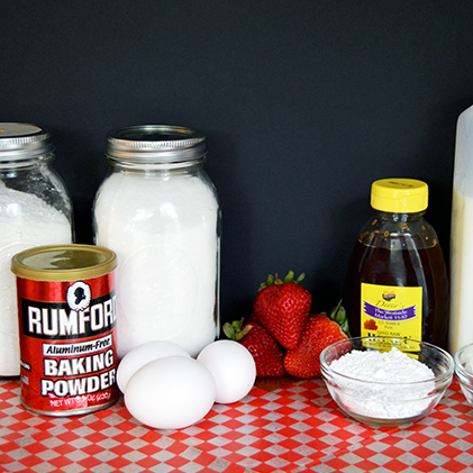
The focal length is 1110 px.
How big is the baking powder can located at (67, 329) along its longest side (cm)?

11 centimetres

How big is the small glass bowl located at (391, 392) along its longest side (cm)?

8 centimetres

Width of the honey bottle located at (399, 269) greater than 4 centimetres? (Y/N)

Y

